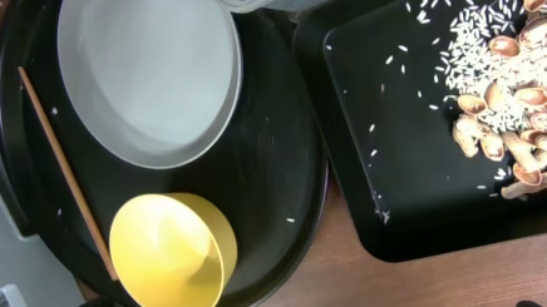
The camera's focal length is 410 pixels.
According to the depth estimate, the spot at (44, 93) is 44.0 centimetres from the camera.
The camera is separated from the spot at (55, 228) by 46.9 centimetres.
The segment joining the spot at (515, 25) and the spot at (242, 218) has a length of 26.5 centimetres.
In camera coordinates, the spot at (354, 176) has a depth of 31.2 centimetres.
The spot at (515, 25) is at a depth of 25.8 centimetres.
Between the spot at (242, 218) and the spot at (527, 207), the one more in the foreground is the spot at (527, 207).
